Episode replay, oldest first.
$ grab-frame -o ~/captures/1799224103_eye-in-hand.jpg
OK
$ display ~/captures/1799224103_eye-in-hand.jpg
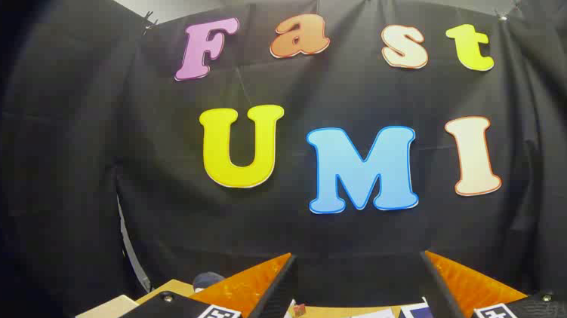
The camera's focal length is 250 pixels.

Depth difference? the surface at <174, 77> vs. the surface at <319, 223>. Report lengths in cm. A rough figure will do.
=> about 27 cm
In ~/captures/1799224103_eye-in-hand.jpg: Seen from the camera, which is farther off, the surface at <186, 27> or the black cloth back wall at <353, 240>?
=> the surface at <186, 27>
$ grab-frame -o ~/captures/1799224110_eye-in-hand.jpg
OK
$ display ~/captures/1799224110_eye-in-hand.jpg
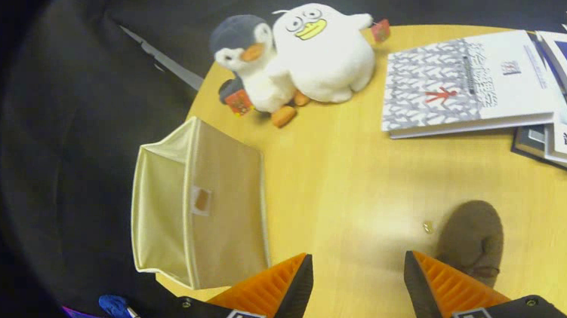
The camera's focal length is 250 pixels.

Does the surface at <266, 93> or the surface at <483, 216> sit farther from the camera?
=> the surface at <266, 93>
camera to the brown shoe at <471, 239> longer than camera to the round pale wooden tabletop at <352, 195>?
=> no
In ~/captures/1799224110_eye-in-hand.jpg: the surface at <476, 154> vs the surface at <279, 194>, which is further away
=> the surface at <279, 194>
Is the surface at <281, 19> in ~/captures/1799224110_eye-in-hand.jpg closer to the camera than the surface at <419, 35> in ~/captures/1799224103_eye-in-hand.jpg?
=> yes
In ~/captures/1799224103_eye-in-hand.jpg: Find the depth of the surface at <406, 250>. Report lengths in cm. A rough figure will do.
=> about 68 cm
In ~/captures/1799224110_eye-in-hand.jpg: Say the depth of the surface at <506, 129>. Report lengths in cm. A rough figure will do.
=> about 26 cm
